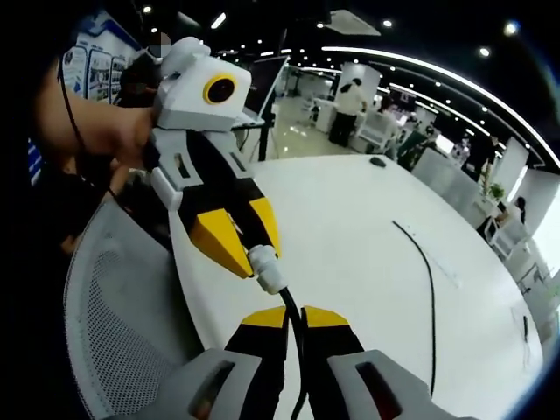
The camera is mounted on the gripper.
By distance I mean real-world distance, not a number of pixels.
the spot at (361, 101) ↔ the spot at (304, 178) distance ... 3200 millimetres
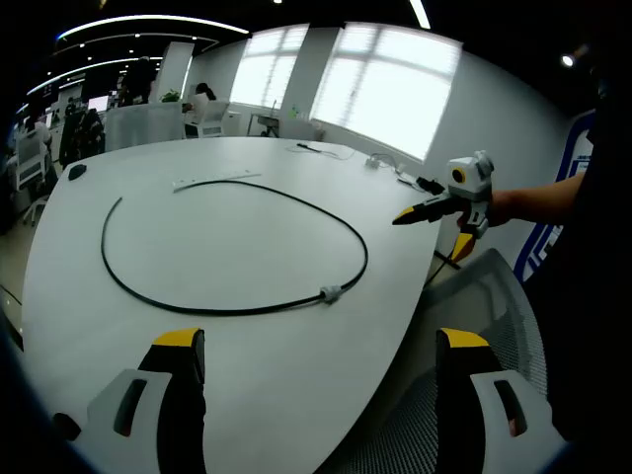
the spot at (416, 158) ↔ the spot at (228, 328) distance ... 2506 millimetres
